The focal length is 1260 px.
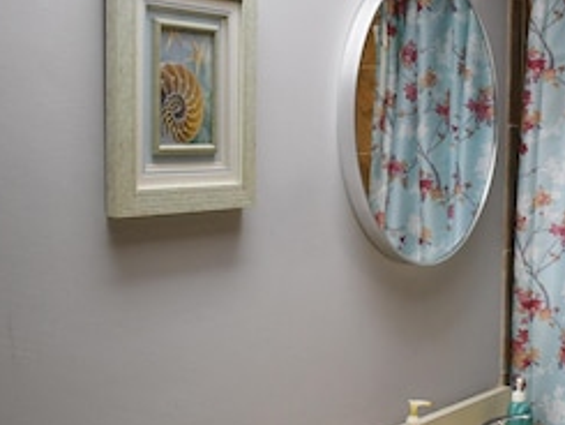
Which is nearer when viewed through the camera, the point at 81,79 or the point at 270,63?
the point at 81,79

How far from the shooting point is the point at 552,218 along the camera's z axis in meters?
2.87

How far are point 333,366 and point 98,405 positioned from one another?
2.03 ft

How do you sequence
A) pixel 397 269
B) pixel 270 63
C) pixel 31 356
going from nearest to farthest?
pixel 31 356, pixel 270 63, pixel 397 269

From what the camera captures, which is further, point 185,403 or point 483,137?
point 483,137

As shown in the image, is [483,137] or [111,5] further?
[483,137]

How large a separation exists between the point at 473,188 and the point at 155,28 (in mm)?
1061

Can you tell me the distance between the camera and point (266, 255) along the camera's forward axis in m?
2.18

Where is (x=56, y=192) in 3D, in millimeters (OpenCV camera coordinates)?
(-303, -25, 1781)

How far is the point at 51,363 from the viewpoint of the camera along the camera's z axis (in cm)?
178

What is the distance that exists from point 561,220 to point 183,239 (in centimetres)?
117

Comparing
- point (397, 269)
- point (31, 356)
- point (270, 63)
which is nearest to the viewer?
point (31, 356)

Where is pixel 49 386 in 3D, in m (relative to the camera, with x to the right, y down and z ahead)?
(-0.32, 0.24, 1.78)

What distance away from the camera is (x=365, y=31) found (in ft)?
7.76

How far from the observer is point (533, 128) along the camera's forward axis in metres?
2.88

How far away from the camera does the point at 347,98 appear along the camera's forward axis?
234 cm

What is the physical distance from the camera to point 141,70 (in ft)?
6.21

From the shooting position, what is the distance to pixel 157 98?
1.92 meters

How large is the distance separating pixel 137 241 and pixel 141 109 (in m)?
0.19

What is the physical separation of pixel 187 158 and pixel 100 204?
0.59ft

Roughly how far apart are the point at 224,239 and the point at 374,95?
50 centimetres

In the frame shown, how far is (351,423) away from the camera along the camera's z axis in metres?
2.43

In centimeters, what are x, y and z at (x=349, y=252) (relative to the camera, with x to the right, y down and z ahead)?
(13, 8, 240)
